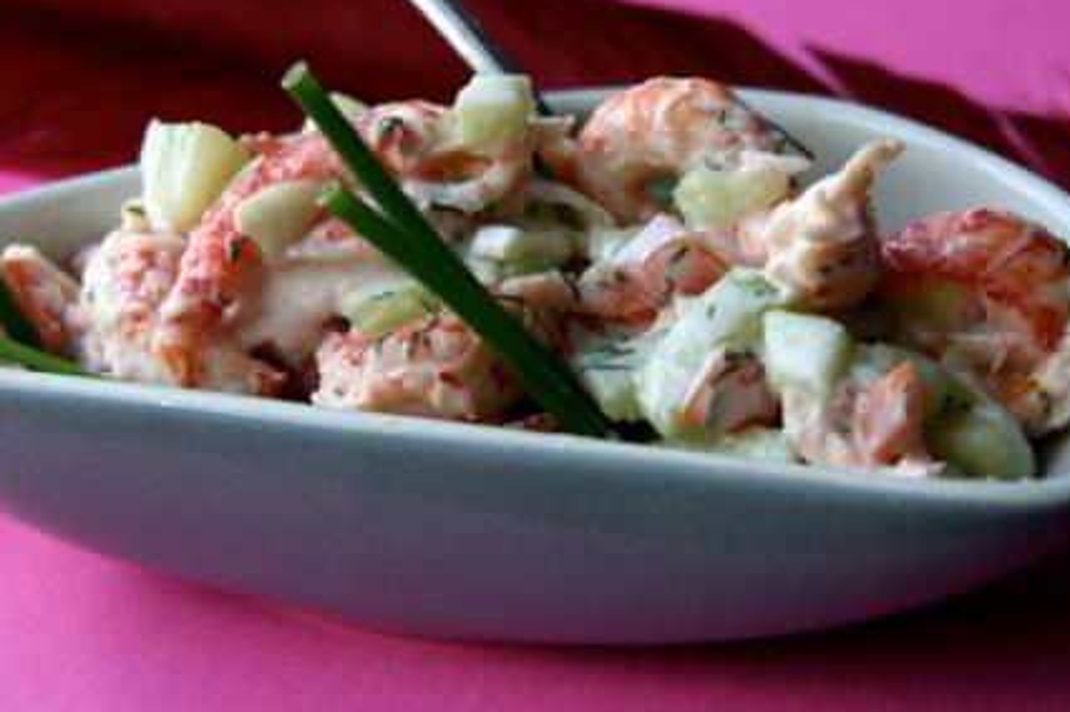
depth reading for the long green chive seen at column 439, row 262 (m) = 0.416
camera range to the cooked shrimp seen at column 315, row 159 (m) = 0.446
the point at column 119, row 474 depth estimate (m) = 0.416
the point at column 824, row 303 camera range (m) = 0.410
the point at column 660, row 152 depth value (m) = 0.455
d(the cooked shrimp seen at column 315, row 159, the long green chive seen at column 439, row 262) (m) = 0.038
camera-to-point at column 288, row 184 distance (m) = 0.441
